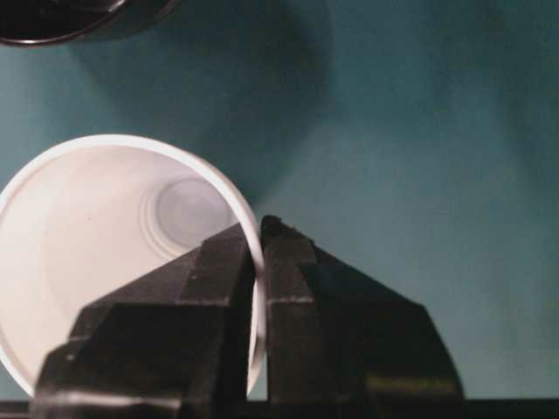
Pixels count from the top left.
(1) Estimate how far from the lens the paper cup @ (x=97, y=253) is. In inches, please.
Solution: 6.2 inches
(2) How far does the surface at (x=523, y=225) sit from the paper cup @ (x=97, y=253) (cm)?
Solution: 15.3 centimetres
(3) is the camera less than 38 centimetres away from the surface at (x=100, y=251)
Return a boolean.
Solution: True
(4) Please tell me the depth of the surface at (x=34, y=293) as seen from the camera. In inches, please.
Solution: 5.6 inches
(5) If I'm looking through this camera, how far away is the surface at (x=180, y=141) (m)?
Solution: 0.198 metres
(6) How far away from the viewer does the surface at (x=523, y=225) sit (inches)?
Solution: 8.1 inches
